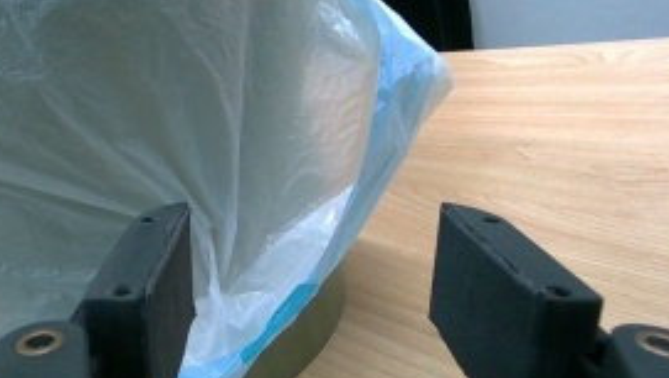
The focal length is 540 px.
Query: Is a round bin visible?
Result: yes
Query: How far away does the surface at x=369, y=245 sit from the point where this was shot? Roughly is fine.
Result: The range from the camera to the surface at x=369, y=245 is 32 cm.
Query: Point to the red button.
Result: The camera can't see the red button from here.
